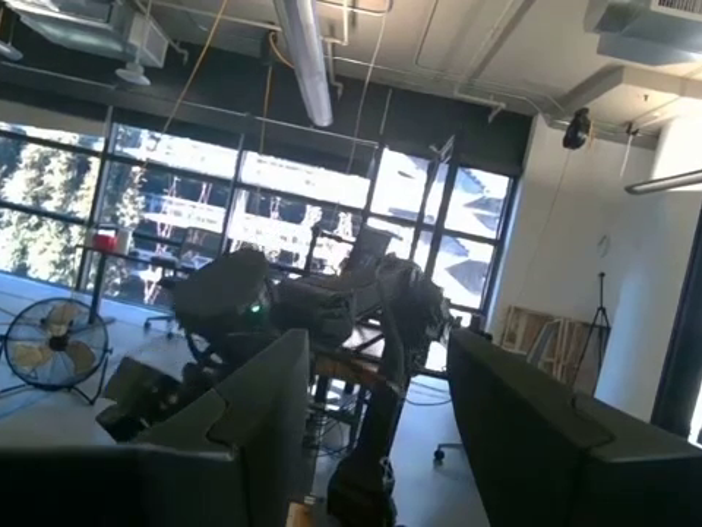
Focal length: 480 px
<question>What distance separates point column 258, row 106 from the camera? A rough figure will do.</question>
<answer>I'd say 4.70 metres.</answer>
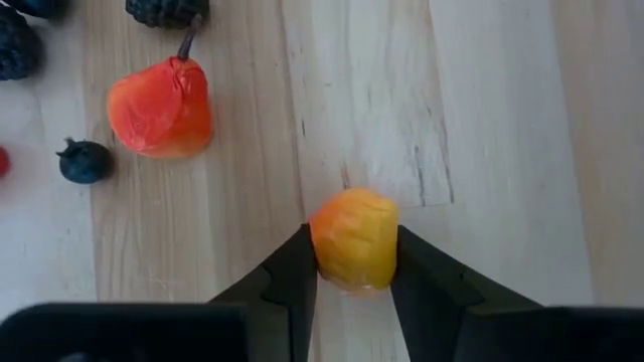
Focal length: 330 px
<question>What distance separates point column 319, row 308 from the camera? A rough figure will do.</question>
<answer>I'd say 0.11 metres.</answer>
